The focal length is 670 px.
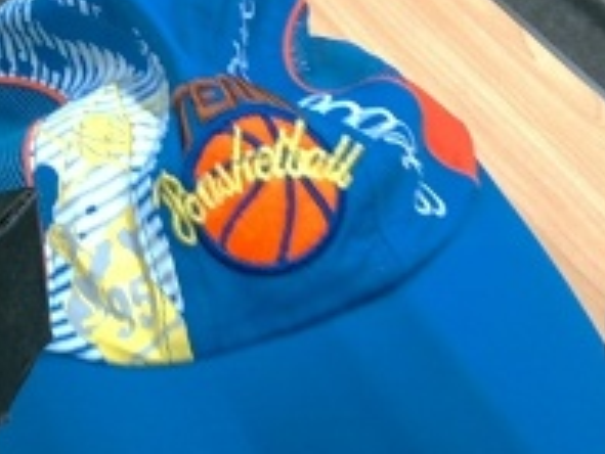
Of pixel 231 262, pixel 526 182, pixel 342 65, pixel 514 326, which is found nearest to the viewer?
pixel 231 262

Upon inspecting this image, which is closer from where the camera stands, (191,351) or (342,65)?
(191,351)

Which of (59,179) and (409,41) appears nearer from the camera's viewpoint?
(59,179)

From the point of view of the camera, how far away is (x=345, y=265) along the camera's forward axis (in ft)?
0.471

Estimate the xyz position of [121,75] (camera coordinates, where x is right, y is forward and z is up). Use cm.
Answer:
(-4.7, 16.9, 4.0)

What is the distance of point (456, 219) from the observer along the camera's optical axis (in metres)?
0.171

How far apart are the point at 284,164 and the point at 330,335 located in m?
0.038

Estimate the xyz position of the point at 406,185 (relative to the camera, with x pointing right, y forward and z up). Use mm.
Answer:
(24, 158, 10)

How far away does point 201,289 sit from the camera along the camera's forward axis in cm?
14.0

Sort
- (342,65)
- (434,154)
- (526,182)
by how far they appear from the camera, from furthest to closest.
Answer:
(526,182) → (342,65) → (434,154)

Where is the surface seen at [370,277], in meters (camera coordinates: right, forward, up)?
(0.014, 0.146, -0.011)

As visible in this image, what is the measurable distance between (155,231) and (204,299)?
1.8 cm

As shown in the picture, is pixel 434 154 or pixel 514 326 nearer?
pixel 514 326

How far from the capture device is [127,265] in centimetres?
14.9

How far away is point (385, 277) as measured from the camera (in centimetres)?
14.9

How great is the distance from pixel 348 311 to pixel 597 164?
39.8 centimetres

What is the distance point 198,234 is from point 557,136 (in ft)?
1.369

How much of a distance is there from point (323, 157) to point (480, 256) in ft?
0.169

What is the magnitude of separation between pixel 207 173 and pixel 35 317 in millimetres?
54

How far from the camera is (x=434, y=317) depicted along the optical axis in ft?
0.503

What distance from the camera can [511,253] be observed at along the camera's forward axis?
0.174 meters

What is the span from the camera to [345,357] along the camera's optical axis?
0.479 feet

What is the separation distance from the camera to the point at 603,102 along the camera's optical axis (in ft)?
1.682
